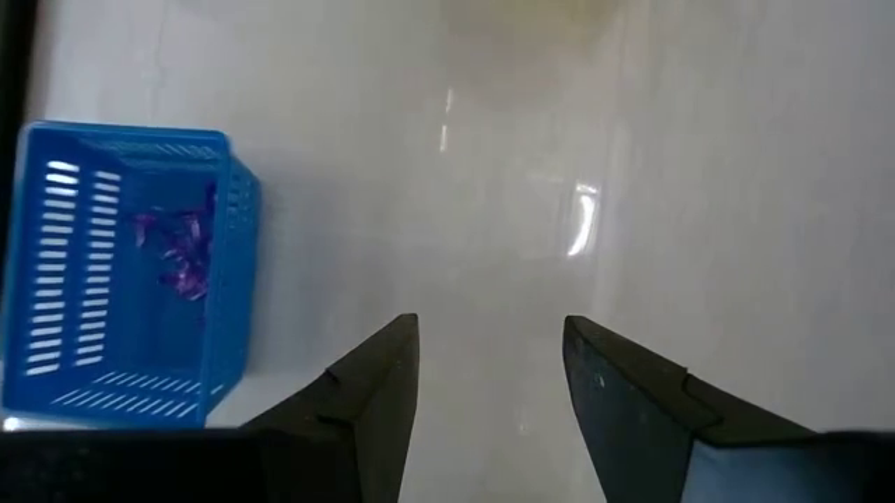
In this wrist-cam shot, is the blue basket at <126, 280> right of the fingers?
No
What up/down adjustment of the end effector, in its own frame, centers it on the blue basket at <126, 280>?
Down: 54 millimetres
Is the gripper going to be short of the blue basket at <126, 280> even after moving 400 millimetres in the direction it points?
No
